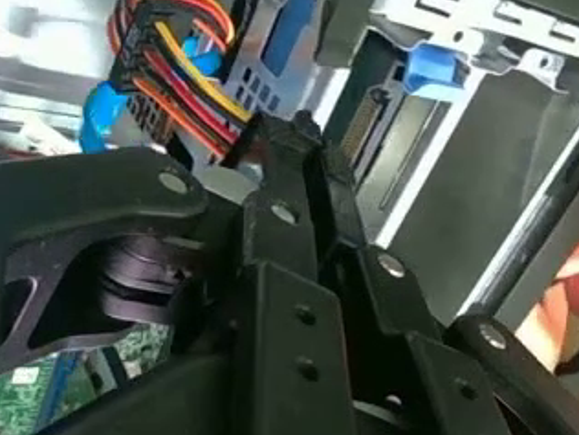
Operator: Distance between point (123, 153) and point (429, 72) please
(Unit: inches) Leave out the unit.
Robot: 4.2
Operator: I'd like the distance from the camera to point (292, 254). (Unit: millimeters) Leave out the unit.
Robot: 113
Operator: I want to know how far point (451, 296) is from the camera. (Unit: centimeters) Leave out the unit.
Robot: 26.2
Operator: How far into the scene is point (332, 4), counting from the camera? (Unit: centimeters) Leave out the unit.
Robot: 15.5
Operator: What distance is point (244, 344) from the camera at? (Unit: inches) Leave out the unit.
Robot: 3.3
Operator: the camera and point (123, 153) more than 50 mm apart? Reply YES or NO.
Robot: YES
